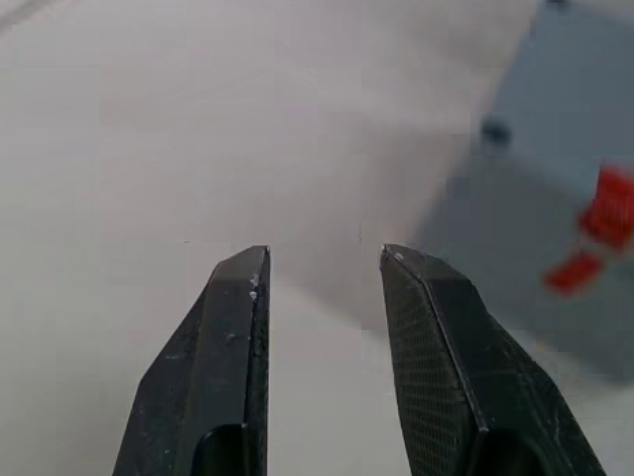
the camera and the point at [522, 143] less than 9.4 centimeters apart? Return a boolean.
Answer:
False
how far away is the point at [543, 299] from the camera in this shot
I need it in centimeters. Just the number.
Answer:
14.6
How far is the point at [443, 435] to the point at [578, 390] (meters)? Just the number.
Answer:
0.106
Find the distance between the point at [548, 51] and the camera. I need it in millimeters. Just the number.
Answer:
150
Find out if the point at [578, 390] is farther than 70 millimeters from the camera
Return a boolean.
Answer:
True
